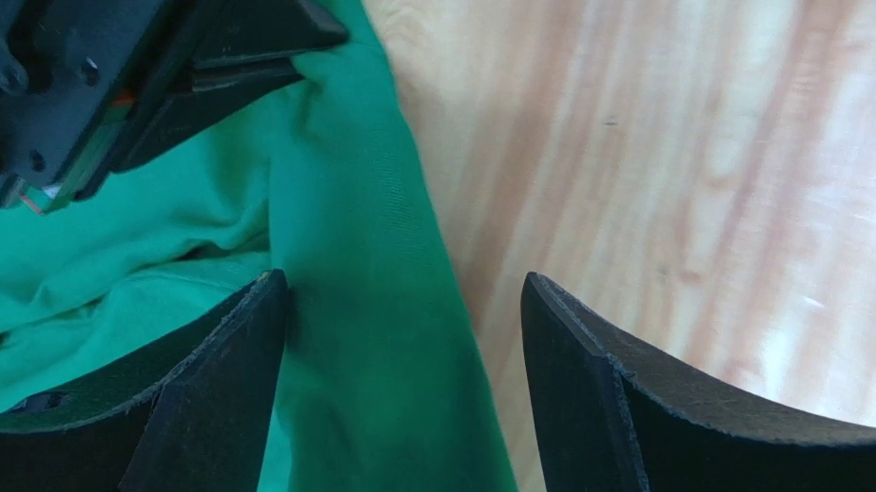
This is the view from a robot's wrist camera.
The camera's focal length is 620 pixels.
The green cloth at (290, 193) right of the gripper? True or false?
false
Tell me whether the jaws would still fall short of the green cloth at (290, 193) once pushed 0.7 inches along their axis. True or false?
true
